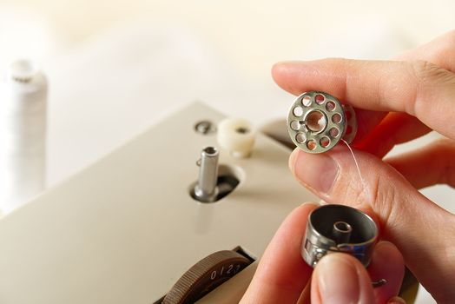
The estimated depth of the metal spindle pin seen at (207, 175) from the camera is 16.4 inches.
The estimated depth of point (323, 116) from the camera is 15.0 inches.
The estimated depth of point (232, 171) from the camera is 17.4 inches.
